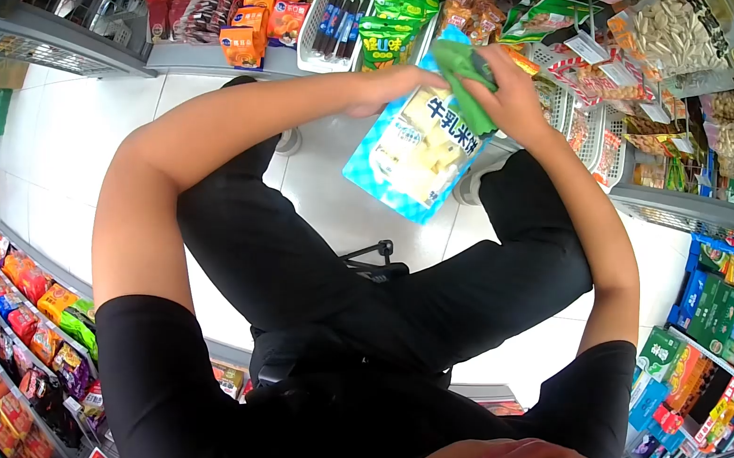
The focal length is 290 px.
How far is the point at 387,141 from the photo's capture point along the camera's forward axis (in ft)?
1.155

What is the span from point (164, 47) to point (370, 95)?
2.376 feet

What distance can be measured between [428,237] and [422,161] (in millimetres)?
499

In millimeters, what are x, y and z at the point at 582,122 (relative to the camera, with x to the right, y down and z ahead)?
(607, -308, 607)

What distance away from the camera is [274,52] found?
58.6 cm

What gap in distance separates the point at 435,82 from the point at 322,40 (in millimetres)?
429

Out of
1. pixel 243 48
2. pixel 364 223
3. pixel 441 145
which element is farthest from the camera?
pixel 364 223

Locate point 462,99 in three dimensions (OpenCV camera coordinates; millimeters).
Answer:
(121, -166, 326)

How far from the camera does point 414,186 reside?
37.7cm

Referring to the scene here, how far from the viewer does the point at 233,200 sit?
0.934ft

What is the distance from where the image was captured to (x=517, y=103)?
0.878 feet

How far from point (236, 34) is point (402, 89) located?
0.439 meters

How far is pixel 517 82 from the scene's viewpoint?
0.264m

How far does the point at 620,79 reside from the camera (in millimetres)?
253

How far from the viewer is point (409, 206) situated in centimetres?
37.8

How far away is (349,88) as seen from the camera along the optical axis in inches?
11.07

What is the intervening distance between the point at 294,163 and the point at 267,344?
51.5cm

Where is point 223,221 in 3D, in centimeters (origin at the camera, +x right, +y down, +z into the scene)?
(-15.6, -0.9, 28.6)

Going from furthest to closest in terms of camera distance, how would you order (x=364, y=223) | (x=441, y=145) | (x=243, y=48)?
(x=364, y=223) → (x=243, y=48) → (x=441, y=145)

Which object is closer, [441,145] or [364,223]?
[441,145]

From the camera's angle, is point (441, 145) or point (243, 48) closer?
point (441, 145)

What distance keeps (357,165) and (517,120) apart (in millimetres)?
205
